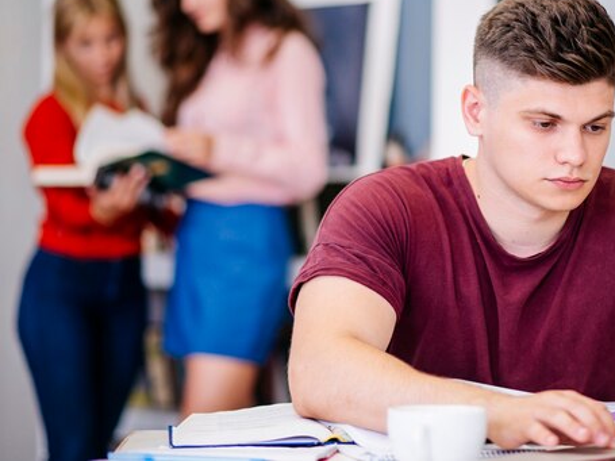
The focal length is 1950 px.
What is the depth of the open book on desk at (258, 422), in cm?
184.3
